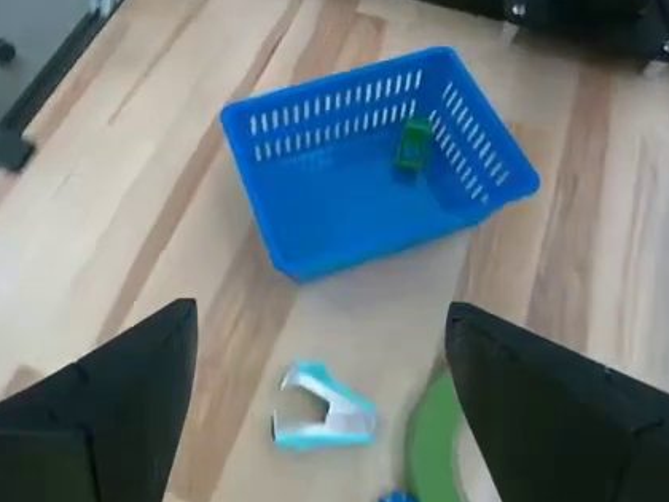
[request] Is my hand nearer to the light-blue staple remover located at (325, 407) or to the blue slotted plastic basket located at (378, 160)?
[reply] light-blue staple remover
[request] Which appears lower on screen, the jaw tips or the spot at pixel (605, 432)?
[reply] the spot at pixel (605, 432)
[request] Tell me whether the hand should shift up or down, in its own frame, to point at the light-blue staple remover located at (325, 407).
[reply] down
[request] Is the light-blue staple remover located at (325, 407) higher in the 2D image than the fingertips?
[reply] no
